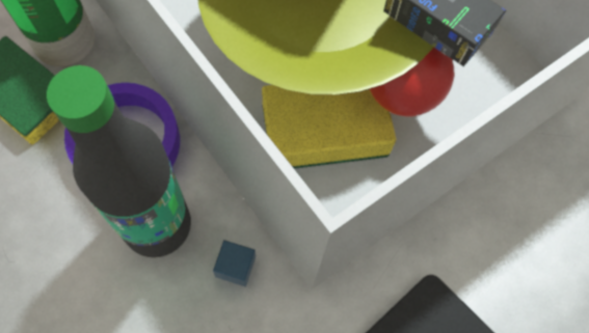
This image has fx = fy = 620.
The z-distance from the camera to the bottle at (x=119, y=165) is 35cm.
The block at (x=234, y=262) has a depth from the camera of 48cm.
In this image, the depth of the point at (x=496, y=312) is roughly 50cm.
From the bottle at (x=119, y=165) to the plate at (x=315, y=9) it is 22cm.
